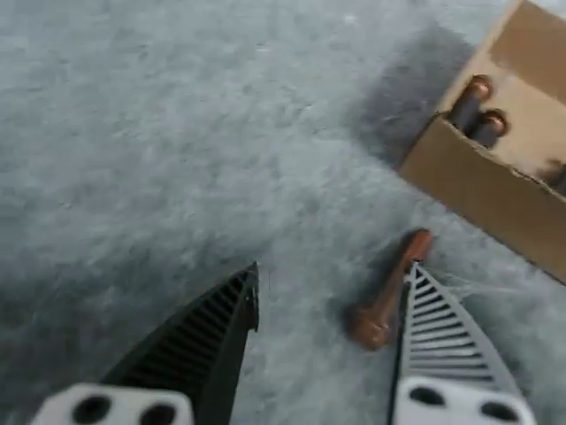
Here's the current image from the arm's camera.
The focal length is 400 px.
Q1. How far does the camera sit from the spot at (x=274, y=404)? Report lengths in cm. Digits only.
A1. 16.1

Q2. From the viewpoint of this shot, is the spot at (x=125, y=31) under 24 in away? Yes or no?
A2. yes

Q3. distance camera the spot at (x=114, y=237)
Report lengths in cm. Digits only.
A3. 18.2

